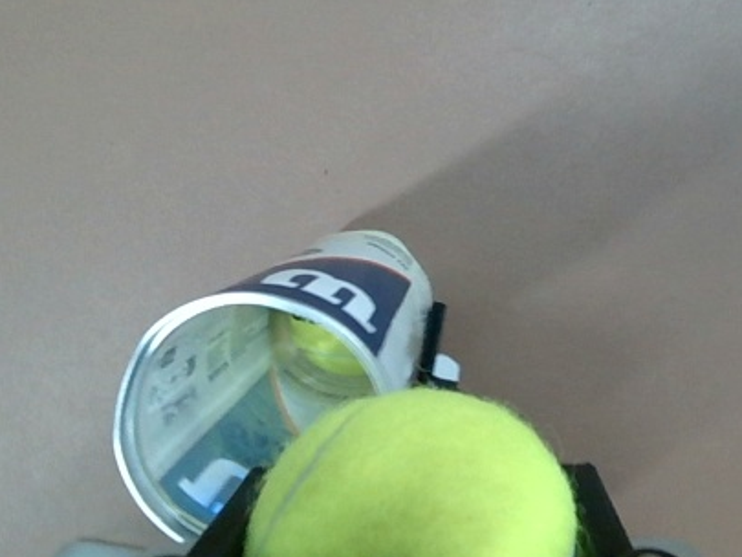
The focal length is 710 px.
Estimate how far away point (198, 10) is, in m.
0.378
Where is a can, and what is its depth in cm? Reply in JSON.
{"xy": [235, 372], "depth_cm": 27.1}
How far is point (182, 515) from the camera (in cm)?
20.2
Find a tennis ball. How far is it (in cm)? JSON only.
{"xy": [414, 532], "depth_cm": 11.3}
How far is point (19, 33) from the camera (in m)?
0.377
